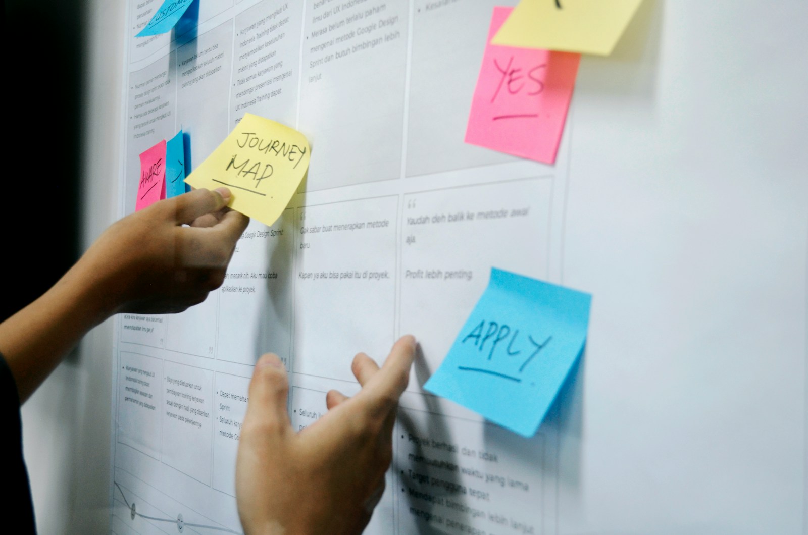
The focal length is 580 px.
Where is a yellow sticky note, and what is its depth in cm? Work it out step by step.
Location: (256, 166)
Edge pixels: (193, 186), (308, 147)
Apparent size = sqrt((308 - 193)**2 + (186 - 147)**2) = 121 px
Actual size ~ 9.2 cm
Depth = focal length * actual size / apparent size = 580 * 9.2 / 121 = 44.1 cm
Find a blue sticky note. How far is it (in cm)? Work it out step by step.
Location: (515, 351)
Edge pixels: (471, 409), (561, 287)
Apparent size = sqrt((561 - 471)**2 + (409 - 287)**2) = 152 px
Actual size ~ 7.8 cm
Depth = focal length * actual size / apparent size = 580 * 7.8 / 152 = 29.8 cm
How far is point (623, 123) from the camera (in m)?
0.279
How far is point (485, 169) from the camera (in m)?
0.320
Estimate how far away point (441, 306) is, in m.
0.334
